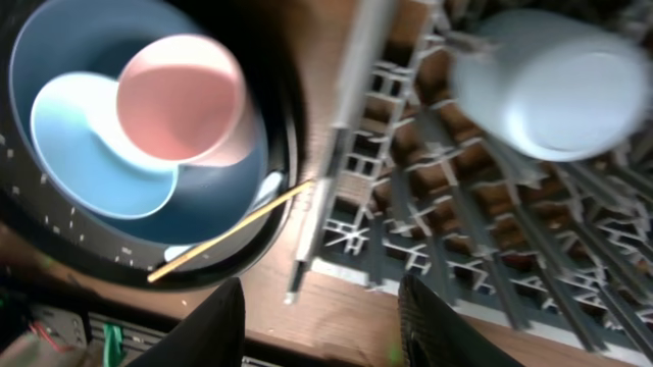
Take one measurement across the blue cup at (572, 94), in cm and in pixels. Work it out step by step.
Actual span ≈ 9.2 cm
Edge pixels: (459, 57), (644, 118)
Span in the image = sqrt((644 - 459)^2 + (118 - 57)^2) = 195 px
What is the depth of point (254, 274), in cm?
36.2
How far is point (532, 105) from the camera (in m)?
0.144
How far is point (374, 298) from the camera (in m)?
0.354
